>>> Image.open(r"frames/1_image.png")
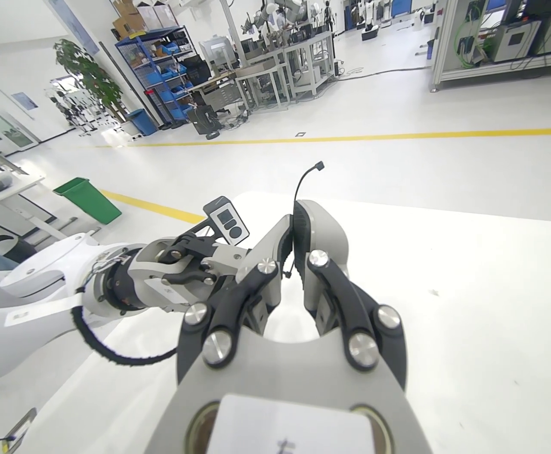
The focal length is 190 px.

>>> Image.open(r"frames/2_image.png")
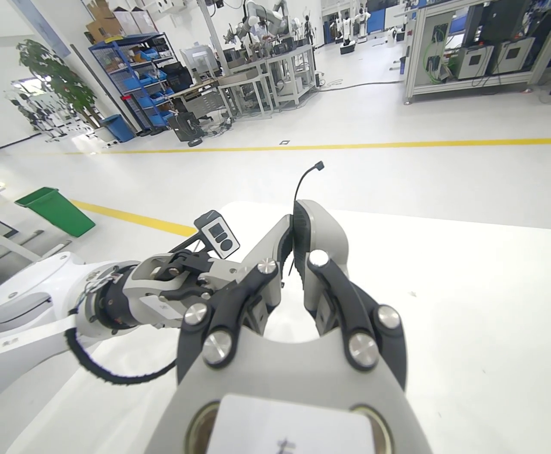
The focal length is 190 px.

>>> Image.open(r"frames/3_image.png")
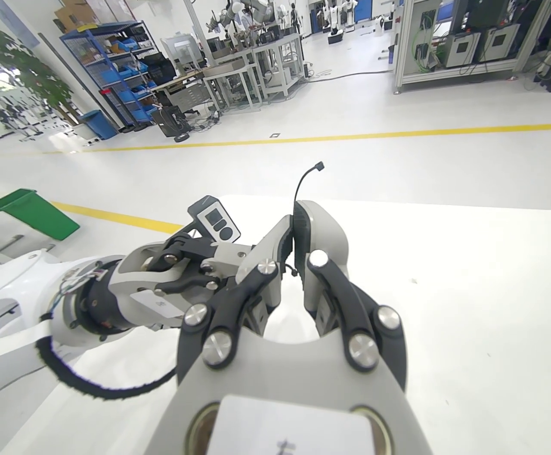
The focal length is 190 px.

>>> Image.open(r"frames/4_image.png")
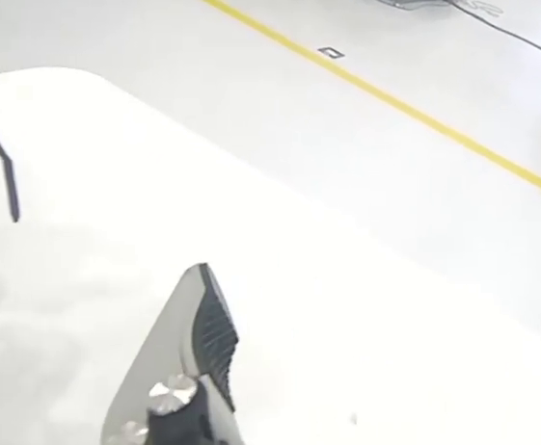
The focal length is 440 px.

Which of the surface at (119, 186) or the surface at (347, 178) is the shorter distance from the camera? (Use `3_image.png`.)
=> the surface at (347, 178)
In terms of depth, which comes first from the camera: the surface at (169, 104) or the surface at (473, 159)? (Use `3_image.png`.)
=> the surface at (473, 159)
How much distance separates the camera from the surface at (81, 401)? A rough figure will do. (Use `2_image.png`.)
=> around 0.3 metres
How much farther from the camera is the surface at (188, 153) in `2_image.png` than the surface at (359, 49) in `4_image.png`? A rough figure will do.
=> 0.5 metres
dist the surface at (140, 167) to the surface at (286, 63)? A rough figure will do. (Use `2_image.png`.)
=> around 3.0 metres
